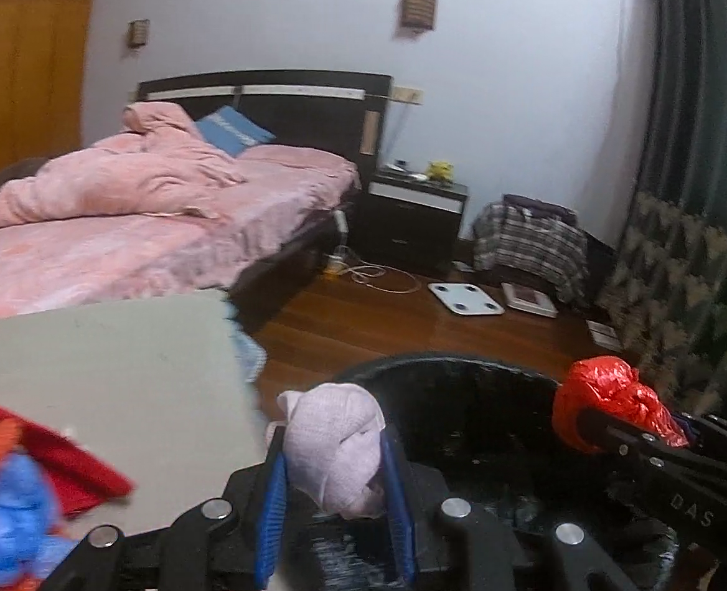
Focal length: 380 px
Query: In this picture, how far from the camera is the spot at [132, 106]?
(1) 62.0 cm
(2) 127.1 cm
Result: 2
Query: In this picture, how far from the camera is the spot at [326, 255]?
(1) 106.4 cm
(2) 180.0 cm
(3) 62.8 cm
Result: 2
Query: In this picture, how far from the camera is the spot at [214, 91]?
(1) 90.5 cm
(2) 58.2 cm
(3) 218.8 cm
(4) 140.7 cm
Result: 3
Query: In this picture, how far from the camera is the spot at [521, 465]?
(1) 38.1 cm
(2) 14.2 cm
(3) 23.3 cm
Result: 1
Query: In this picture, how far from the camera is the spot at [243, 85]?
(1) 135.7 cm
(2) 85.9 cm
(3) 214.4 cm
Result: 3
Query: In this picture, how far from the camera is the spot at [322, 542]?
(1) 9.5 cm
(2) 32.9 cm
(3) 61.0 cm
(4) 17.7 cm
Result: 4
